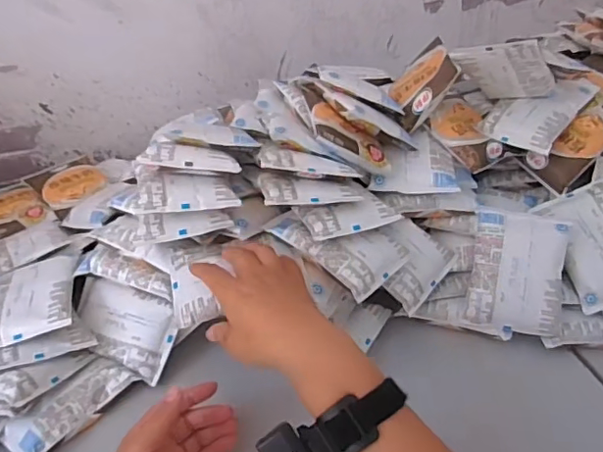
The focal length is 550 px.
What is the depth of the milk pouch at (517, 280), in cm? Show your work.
Endpoints: (524, 213), (509, 334)
Physical size ~ 12.9 cm
Size in pixels = sqrt((524 - 509)**2 + (334 - 213)**2) = 122 px
Depth = focal length * physical size / size in pixels = 550 * 12.9 / 122 = 58.2 cm
